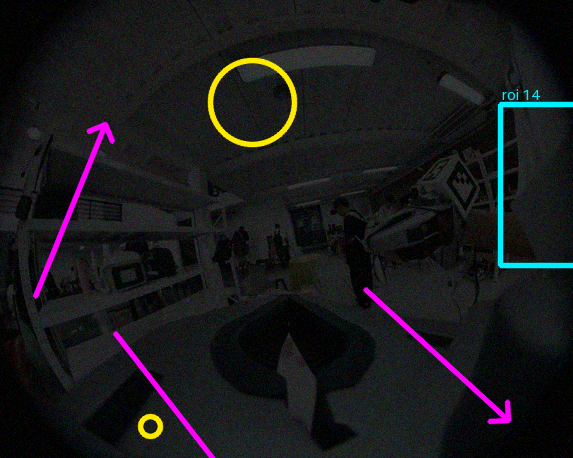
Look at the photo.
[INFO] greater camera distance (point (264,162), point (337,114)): Point (264,162)
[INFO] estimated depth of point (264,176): 359 centimetres
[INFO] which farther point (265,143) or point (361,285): Point (265,143)
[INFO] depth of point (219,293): 162 centimetres
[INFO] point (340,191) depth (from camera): 489 centimetres
